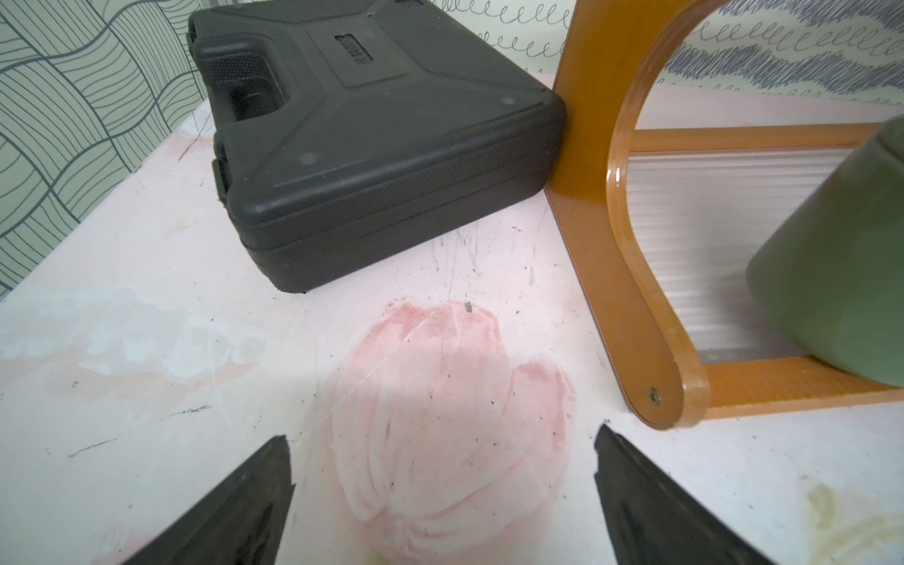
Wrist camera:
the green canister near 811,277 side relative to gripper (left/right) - right
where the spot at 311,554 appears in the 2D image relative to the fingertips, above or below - below
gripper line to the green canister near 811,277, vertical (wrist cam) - up: 2.9cm
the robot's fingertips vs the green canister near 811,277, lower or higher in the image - lower
